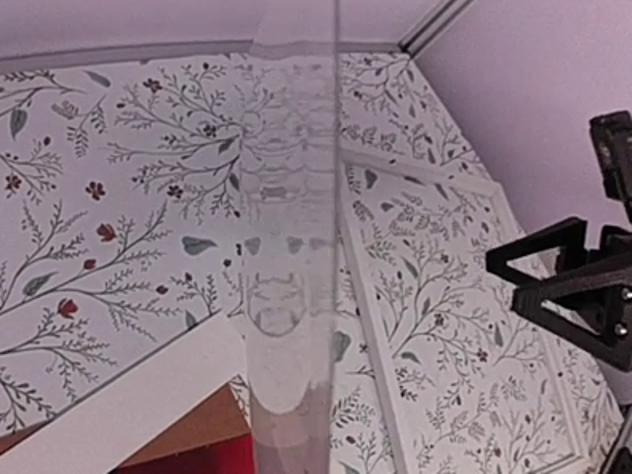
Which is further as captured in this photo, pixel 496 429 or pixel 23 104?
pixel 496 429

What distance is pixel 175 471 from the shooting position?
356 mm

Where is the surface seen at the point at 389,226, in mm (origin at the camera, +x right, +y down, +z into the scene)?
(85, -12, 623)

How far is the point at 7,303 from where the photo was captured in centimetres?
34.4

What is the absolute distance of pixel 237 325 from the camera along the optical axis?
1.470 feet

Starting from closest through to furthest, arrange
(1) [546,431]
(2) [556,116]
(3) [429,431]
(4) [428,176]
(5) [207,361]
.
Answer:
(5) [207,361], (3) [429,431], (1) [546,431], (4) [428,176], (2) [556,116]

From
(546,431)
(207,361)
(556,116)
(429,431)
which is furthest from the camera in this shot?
(556,116)

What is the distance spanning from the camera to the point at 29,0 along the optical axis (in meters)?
0.399

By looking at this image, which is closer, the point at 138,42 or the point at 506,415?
the point at 138,42

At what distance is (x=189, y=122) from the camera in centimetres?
52.5

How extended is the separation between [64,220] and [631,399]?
892mm

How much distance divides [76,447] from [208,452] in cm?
10.0

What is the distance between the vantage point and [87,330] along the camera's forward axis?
37.1 cm

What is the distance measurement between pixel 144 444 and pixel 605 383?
0.715 meters

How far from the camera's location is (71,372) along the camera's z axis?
35.0cm

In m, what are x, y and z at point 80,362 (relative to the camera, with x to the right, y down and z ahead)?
(-0.168, 0.089, 0.357)

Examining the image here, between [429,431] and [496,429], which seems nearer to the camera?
[429,431]

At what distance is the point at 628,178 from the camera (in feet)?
0.968

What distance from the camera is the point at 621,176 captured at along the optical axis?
0.298 metres

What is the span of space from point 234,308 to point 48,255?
0.160 meters

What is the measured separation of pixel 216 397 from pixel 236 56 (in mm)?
395

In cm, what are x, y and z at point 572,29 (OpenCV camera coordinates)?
(38.9, -31.7, 73.0)

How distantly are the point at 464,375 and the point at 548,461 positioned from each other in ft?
0.574
